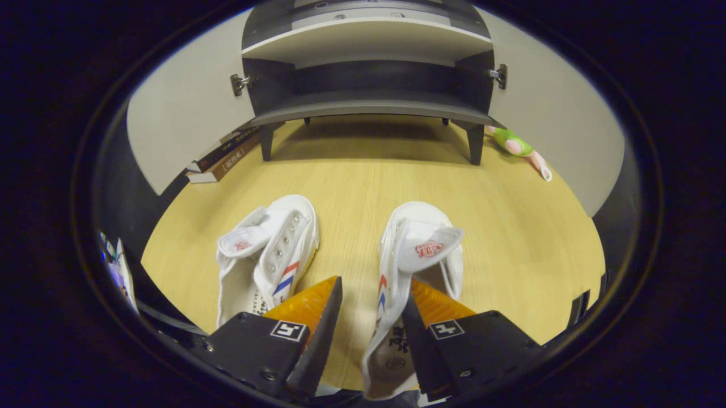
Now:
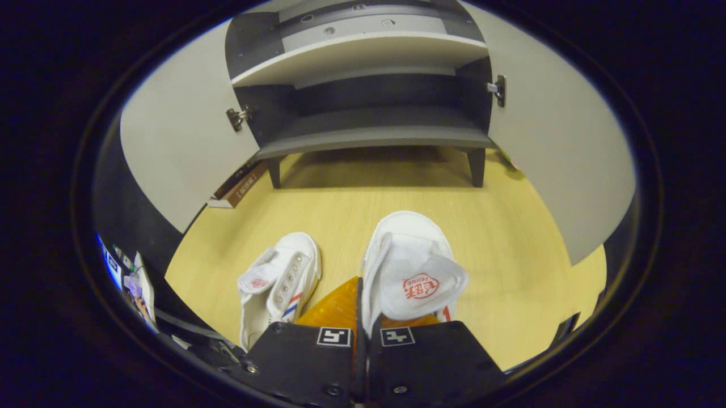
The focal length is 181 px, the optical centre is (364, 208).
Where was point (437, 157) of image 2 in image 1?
[434, 137]
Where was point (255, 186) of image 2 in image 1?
[242, 160]
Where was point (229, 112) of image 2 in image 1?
[233, 77]
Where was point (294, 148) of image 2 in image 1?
[293, 113]
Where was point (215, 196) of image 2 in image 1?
[199, 167]
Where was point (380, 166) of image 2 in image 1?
[377, 142]
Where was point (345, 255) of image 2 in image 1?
[346, 222]
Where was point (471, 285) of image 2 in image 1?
[484, 253]
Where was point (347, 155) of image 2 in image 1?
[342, 132]
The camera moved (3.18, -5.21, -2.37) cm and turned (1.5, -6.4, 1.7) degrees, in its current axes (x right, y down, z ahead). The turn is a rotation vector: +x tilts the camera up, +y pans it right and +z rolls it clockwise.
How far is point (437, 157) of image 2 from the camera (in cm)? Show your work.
Match in image 1: (434, 137)
Lens distortion: too large to triangulate
Depth by eye: about 41.8 cm
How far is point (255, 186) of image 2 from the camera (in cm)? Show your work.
Match in image 1: (242, 160)
Lens distortion: too large to triangulate
Depth by eye: about 46.2 cm
